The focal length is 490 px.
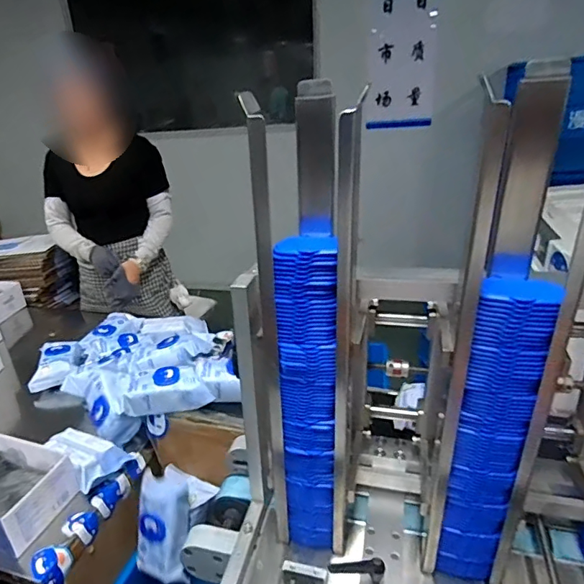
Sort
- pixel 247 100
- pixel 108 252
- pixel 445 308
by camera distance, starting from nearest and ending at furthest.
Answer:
pixel 247 100 → pixel 445 308 → pixel 108 252

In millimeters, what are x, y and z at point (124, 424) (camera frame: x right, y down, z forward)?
(-408, 322, 1116)

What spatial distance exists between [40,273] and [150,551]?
135.8 cm

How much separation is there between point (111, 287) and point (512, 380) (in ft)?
4.769

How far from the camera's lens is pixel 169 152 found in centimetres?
176.5

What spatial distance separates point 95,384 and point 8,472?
0.280m

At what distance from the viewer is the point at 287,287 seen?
0.518 meters

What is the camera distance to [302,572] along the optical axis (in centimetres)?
61.6

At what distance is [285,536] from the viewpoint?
667 mm

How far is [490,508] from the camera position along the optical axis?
0.576m

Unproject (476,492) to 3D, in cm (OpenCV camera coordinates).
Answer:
(21.3, 23.5, 57.2)

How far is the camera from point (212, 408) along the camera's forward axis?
3.723ft

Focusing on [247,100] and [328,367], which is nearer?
[247,100]

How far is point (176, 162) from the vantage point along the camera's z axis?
5.845 ft

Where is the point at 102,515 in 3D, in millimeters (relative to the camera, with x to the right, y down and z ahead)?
(-419, 493, 993)

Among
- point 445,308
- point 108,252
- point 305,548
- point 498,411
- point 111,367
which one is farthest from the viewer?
point 108,252

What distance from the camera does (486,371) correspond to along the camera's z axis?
0.510m

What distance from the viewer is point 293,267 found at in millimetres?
509

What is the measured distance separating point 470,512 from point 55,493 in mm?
826

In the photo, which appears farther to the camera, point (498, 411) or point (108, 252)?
point (108, 252)

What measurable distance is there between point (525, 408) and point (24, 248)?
6.761ft

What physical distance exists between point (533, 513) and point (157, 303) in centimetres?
142.2
